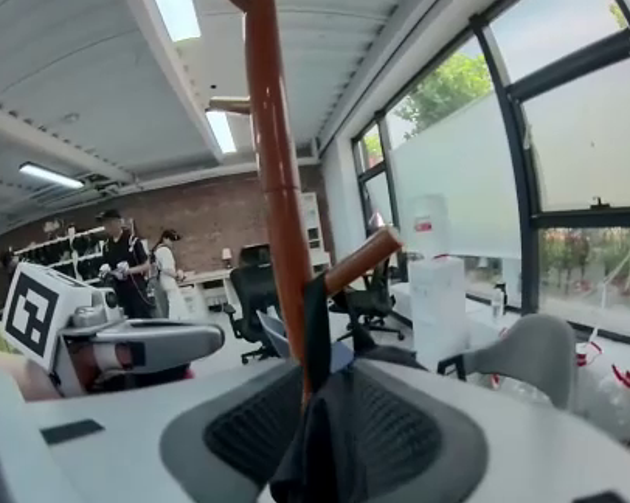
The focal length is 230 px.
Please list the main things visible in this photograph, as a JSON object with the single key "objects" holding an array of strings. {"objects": ["wooden pole", "office chairs", "people", "windows", "brick wall", "ceiling lights", "black-and-white square marker", "water dispenser", "table"]}
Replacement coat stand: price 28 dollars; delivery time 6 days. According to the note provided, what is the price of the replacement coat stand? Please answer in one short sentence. The replacement coat stand is priced at 28 dollars.
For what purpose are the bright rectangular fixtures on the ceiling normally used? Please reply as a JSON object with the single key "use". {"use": "lighting the room"}
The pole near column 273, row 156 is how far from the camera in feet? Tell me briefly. Roughly 0.5 ft.
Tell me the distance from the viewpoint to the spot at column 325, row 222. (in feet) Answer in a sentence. The camera is 15.1 ft from the spot at column 325, row 222.
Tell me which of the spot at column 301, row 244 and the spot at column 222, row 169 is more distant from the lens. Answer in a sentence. I think the spot at column 222, row 169.
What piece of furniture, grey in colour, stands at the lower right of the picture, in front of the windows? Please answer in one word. Chair
